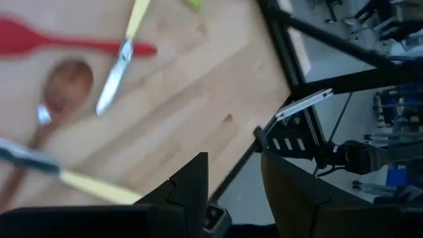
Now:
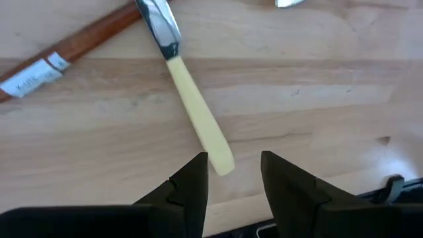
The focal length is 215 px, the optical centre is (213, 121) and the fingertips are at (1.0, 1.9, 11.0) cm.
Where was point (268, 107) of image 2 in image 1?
[141, 153]
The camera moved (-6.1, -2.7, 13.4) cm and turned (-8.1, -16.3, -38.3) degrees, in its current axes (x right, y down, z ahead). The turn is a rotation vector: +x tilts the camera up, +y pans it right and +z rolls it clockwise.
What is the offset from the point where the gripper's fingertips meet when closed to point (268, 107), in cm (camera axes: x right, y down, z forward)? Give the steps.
Same point in image 1: (141, 153)
Lens distortion: small
With the camera's turn undone = (141, 153) rotated by (8.1, 16.3, 38.3) degrees = (206, 94)
Parallax in x = 206 − 268 = -62 px
Pixels from centre = 206 − 213 = -7 px
Depth = (focal length × move right − pixels from centre × move ahead) / parallax = (215 × (-6.1) − (-7) × 13.4) / (-62) = (-1311.5 − (-93.8)) / (-62) = -1217.7 / (-62) = 19.6 cm
Right of the camera = (x − centre x) × depth / focal length = (268 − 213) × 19.6 / 215 = 5.0 cm
Down from the camera = (y − centre y) × depth / focal length = (107 − 121) × 19.6 / 215 = -1.3 cm
From the fingertips = (right, down, depth) − fingertips = (5.0, -1.3, 19.6) − (1.0, 1.9, 11.0) = (4.0, -3.2, 8.6) cm
Between the fingers? no
